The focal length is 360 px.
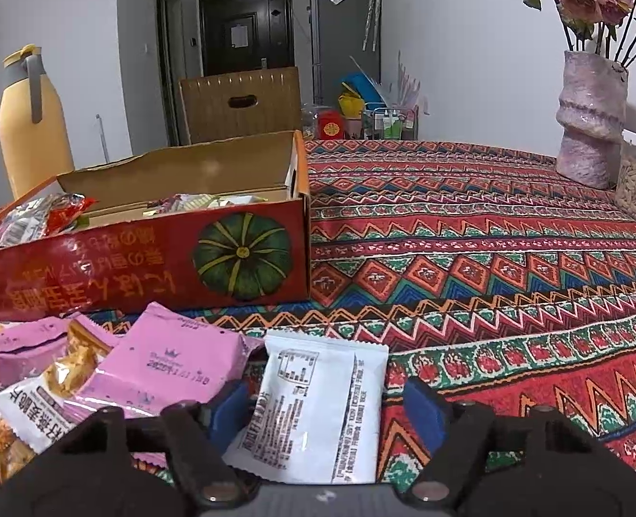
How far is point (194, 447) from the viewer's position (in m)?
0.07

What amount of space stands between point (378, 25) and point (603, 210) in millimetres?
2822

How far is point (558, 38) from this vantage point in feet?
2.05

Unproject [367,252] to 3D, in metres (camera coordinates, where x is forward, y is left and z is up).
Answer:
(0.279, -0.038, 0.005)

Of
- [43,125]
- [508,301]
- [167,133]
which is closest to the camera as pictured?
[508,301]

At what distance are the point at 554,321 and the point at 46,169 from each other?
0.73 meters

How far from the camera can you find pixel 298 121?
1.14 meters

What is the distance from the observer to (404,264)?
26.2cm

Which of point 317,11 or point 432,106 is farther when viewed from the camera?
point 317,11

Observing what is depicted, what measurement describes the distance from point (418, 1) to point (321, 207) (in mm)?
1935

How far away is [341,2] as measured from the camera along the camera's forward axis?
2390mm

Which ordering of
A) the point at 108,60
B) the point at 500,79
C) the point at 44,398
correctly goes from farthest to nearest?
the point at 108,60
the point at 500,79
the point at 44,398

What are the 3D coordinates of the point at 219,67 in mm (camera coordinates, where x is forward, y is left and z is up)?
(4146, 1294, 2557)

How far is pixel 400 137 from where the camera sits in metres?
1.87

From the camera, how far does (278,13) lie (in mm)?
3835

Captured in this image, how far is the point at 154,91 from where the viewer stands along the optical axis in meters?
2.82

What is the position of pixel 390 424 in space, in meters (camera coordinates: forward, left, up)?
(0.143, -0.032, -0.073)

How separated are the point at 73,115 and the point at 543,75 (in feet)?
10.02

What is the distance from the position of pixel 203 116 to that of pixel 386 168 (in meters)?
0.81

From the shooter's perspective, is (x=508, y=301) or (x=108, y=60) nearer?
(x=508, y=301)

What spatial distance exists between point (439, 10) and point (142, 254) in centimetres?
176.4

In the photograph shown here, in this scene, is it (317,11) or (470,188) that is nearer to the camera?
(470,188)

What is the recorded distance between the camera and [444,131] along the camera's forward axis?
1526mm
